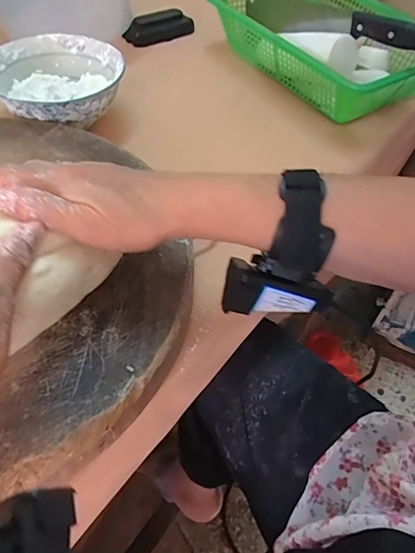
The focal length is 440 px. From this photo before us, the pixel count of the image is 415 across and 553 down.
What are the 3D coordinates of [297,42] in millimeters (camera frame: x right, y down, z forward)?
(117, -302, 557)

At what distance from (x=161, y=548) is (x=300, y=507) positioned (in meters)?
0.598

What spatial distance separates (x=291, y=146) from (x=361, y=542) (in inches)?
17.10

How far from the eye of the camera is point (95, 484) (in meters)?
0.344

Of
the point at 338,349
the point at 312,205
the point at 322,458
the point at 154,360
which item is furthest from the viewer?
the point at 338,349

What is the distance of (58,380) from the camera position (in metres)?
0.283

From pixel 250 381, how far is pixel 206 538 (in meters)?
0.612

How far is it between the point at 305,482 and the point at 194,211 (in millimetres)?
284

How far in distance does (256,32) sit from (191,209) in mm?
410

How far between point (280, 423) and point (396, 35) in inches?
17.56

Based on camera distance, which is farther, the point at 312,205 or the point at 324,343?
the point at 324,343

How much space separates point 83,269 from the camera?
0.282 m

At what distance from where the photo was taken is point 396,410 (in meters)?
1.071

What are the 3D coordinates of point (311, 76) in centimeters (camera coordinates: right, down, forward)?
(12.9, -24.8, 53.3)

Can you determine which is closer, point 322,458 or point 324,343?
point 322,458

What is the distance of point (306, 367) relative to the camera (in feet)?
1.495

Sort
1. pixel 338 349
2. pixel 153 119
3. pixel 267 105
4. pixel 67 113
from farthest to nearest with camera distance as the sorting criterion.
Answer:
pixel 338 349 → pixel 153 119 → pixel 267 105 → pixel 67 113

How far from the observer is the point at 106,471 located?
0.349 m

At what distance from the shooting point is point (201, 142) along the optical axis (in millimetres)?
586

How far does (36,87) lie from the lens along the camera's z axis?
51.3 cm

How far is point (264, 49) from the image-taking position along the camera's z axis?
1.901ft

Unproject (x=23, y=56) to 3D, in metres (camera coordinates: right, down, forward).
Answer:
(-0.212, -0.254, 0.510)

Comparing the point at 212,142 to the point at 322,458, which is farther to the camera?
the point at 212,142
